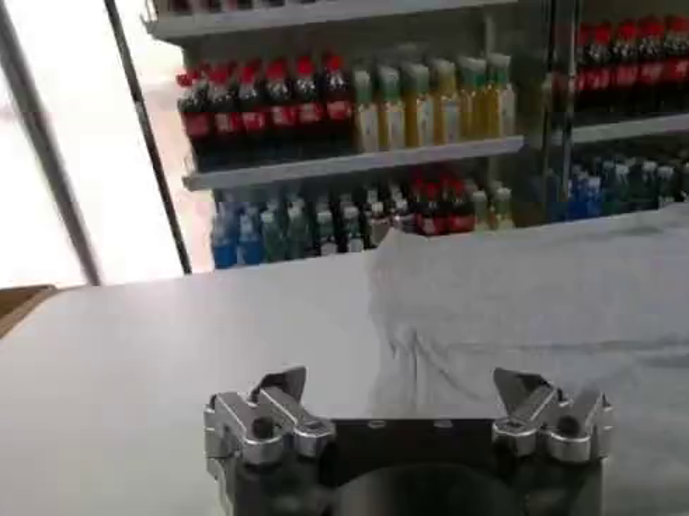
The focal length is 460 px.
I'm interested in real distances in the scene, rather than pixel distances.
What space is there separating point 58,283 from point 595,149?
2.17m

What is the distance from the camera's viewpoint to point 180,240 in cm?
117.6

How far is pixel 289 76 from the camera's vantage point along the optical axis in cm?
117.7

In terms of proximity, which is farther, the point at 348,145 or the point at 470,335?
the point at 348,145

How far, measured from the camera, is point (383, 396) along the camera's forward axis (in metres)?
0.29

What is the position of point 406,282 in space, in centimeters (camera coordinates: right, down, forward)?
(5.7, 2.3, 42.5)

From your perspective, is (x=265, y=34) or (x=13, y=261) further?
(x=13, y=261)

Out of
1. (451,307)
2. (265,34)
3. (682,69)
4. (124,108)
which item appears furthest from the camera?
(124,108)

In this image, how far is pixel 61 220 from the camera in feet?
6.22

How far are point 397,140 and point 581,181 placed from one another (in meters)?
0.56

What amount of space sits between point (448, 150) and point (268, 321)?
0.93 metres

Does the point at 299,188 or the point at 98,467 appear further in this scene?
the point at 299,188

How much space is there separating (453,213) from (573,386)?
1046 mm

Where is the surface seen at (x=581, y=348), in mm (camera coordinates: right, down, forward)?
(164, 62, 308)

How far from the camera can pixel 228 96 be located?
3.806ft

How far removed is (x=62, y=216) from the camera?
1890 mm

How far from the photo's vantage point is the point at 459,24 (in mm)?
1427

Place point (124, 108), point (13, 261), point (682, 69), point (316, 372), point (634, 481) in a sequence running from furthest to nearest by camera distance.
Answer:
point (13, 261), point (124, 108), point (682, 69), point (316, 372), point (634, 481)

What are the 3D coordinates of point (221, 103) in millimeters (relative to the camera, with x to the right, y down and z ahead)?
(-301, -380, 1160)

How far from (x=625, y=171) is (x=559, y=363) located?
1.19m

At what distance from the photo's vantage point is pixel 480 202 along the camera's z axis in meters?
1.27

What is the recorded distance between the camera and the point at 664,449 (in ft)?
0.74

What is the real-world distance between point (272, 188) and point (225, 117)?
0.32 meters
